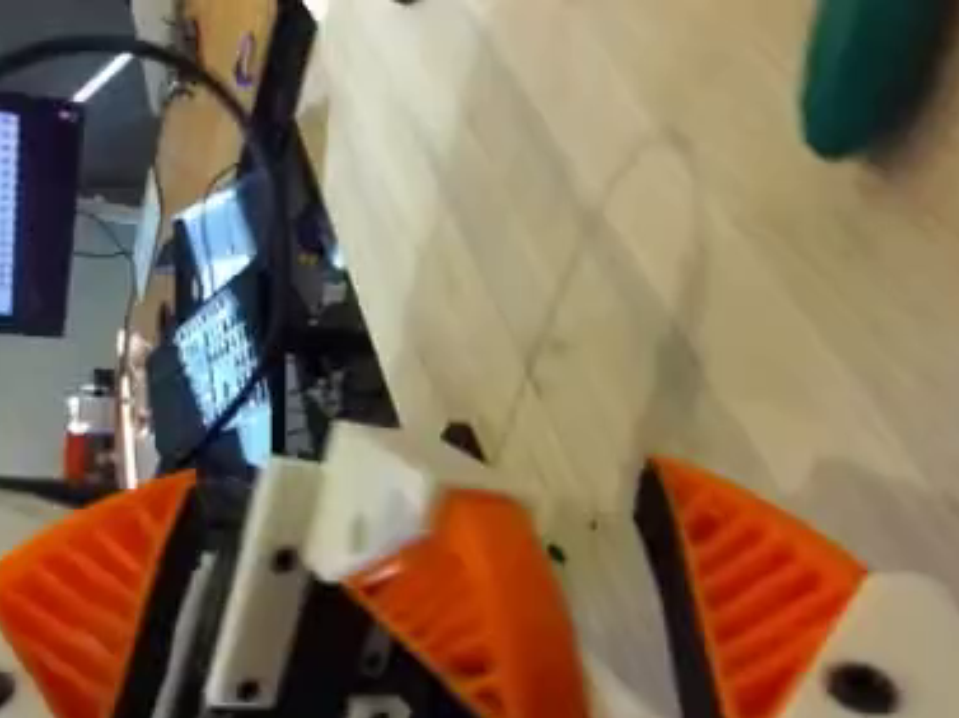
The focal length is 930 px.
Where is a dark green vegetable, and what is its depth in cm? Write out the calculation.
Position in the image: (876, 62)
Endpoints: (802, 80), (934, 80)
Span in pixels = 934 - 802 = 132 px
True span ≈ 4.0 cm
Depth = focal length · true span / span in pixels = 930 · 4.0 / 132 = 28.2 cm
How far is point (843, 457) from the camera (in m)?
0.304
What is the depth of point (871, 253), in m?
0.297
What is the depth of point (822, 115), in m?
0.281
